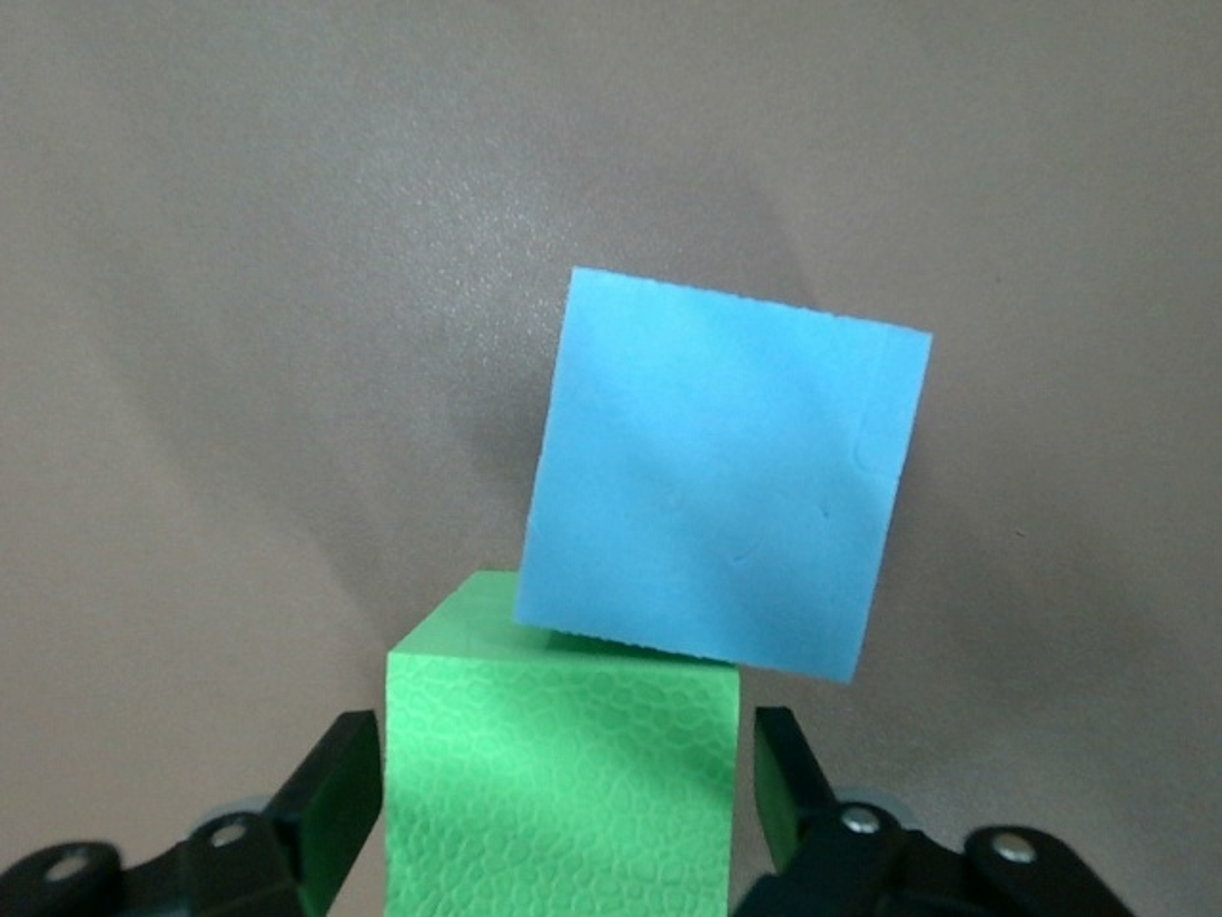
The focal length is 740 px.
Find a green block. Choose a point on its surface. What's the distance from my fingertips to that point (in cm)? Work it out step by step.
Where the fingertips would meet: at (567, 730), depth ≈ 16.4 cm
Green block: at (562, 765), depth ≈ 12.5 cm
Forward = object depth − fingertip depth = 12.5 − 16.4 = -3.9 cm
Right of the fingertips ≈ 0.2 cm
Down from the fingertips ≈ -0.8 cm
Distance = √(forward² + right² + down²) = √((-3.9)² + 0.2² + (-0.8)²) = 4.0 cm
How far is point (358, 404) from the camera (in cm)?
18.3
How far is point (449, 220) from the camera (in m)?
0.178
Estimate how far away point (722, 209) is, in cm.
17.4
